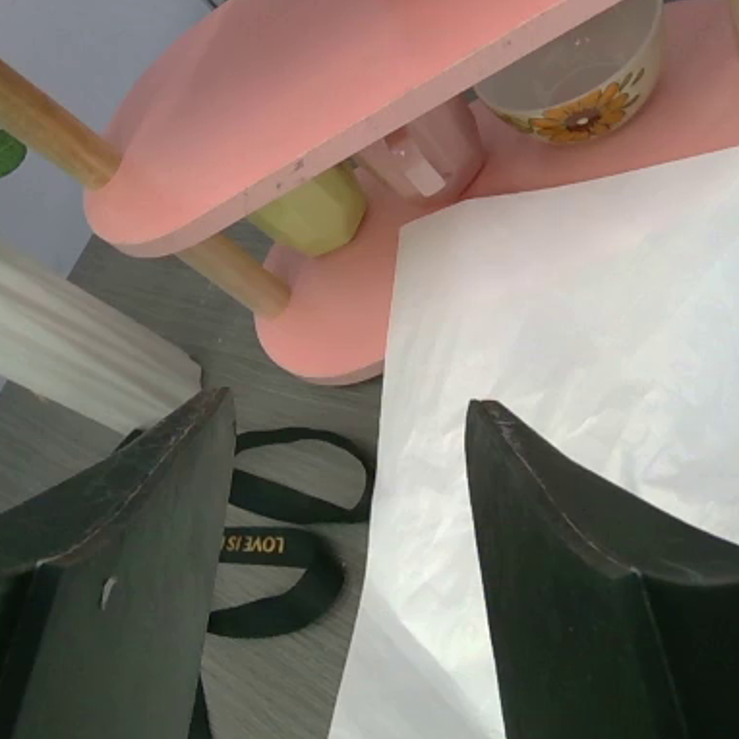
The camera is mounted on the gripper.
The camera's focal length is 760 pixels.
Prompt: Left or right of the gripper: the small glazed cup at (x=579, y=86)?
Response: Right

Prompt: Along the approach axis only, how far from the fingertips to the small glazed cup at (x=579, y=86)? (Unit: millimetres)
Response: 280 mm

